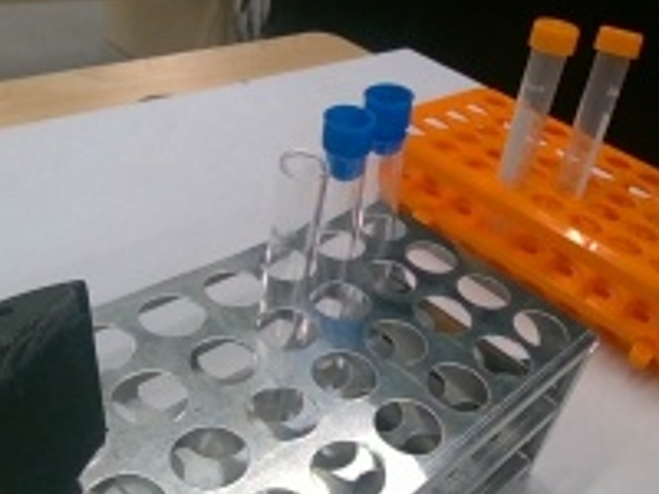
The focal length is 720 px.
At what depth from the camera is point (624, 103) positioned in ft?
3.824

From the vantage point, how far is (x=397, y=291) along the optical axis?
23.5 centimetres

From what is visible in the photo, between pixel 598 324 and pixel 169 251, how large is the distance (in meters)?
0.218

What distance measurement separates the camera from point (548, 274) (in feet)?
1.180

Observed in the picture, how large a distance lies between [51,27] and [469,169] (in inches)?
87.01

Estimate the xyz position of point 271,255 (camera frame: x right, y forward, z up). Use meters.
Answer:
(-0.018, 0.230, -0.003)

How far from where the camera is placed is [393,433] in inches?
7.37

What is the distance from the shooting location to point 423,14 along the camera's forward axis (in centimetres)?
143.5

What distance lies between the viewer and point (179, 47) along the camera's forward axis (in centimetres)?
197.0

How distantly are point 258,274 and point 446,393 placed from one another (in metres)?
0.070

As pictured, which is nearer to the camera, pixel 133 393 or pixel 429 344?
pixel 133 393

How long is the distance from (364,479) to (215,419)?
40 mm

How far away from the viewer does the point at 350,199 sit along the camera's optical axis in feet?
0.783

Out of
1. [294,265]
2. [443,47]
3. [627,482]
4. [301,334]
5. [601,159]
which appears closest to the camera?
[301,334]

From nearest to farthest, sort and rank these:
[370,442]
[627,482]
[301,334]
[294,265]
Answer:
[370,442]
[301,334]
[294,265]
[627,482]

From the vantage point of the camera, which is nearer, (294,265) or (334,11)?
(294,265)

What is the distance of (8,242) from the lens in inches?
13.44

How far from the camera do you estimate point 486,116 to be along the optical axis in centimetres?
44.4

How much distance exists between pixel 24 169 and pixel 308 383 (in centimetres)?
26.6

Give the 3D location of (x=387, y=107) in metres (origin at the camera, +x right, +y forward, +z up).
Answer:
(0.019, 0.231, 0.044)

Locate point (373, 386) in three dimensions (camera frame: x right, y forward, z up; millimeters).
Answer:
(13, 196, -39)

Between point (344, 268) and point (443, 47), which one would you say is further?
point (443, 47)

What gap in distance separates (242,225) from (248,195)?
3.0 cm
